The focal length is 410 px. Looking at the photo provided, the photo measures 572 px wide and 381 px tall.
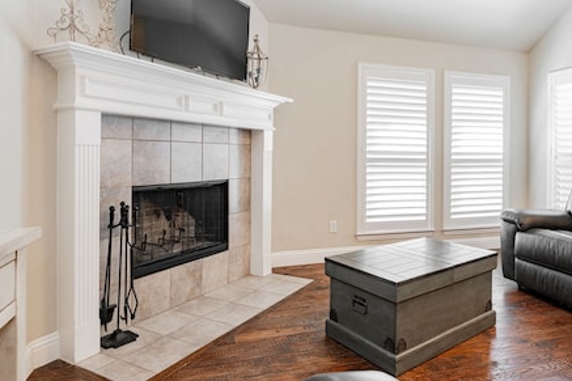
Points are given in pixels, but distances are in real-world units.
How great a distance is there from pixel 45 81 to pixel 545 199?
193 inches

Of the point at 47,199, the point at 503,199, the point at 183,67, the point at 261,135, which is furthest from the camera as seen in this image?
the point at 503,199

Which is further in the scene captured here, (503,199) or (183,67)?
(503,199)

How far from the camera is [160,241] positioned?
122 inches

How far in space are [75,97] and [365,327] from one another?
1978 mm

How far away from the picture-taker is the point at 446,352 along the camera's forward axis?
234 centimetres

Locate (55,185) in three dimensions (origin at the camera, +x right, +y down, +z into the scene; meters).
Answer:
(-1.21, -0.04, 2.33)

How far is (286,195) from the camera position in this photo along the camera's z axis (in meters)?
4.12

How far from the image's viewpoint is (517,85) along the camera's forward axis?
4679mm

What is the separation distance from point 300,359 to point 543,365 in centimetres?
131

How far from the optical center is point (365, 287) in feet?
7.47

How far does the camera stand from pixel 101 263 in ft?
8.51

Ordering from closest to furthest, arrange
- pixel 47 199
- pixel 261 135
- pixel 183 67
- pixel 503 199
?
pixel 47 199, pixel 183 67, pixel 261 135, pixel 503 199

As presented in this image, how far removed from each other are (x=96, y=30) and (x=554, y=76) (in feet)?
15.1

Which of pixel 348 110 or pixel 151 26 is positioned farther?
pixel 348 110

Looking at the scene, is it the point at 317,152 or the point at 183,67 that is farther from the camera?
the point at 317,152

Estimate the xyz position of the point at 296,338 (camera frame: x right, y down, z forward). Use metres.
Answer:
(0.08, 0.90, 2.61)

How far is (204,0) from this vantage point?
2.98 meters

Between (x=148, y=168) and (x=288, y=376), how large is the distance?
1.56 meters

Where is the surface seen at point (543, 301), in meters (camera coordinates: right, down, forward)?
(2.00, 0.86, 3.06)

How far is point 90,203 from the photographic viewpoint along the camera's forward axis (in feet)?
7.69

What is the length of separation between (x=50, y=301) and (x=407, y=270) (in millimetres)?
1925

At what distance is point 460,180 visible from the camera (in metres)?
4.56
